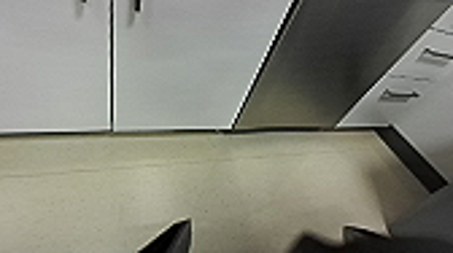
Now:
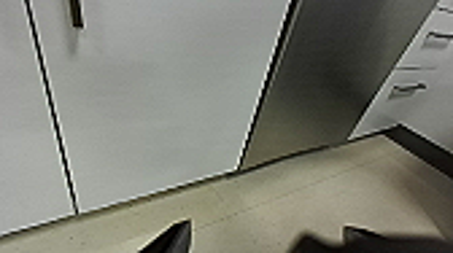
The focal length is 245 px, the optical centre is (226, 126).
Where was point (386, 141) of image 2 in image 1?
[375, 137]
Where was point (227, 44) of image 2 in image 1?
[236, 32]
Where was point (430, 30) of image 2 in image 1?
[426, 47]
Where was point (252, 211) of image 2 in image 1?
[236, 161]
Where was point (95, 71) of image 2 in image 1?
[142, 36]
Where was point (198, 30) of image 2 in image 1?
[215, 19]
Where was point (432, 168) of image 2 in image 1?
[406, 169]
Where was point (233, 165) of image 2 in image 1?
[228, 124]
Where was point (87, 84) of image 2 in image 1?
[135, 43]
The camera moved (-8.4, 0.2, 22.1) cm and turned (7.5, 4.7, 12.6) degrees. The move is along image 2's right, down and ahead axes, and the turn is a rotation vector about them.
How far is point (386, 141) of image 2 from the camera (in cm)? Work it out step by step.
In image 1: (375, 137)
Lens distortion: small
With the camera's turn undone = (375, 137) rotated by (-7.5, -4.7, -12.6) degrees = (352, 138)
Shift in x = 352 - 386 = -34 px
Pixels from centre = 352 - 226 = 126 px
Depth = (focal length × move right - pixels from centre × move ahead) / shift = (245 × (-8.4) - 126 × 22.1) / (-34) = (-2058 - 2784.6) / (-34) = -4842.6 / (-34) = 142.4 cm
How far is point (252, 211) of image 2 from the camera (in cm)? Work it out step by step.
In image 1: (236, 161)
Lens distortion: small
With the camera's turn undone = (236, 161) rotated by (-7.5, -4.7, -12.6) degrees = (227, 193)
Shift in x = 227 - 252 = -25 px
Pixels from centre = 227 - 226 = 1 px
Depth = (focal length × move right - pixels from centre × move ahead) / shift = (245 × (-8.4) - 1 × 22.1) / (-25) = (-2058 - 22.1) / (-25) = -2080.1 / (-25) = 83.2 cm
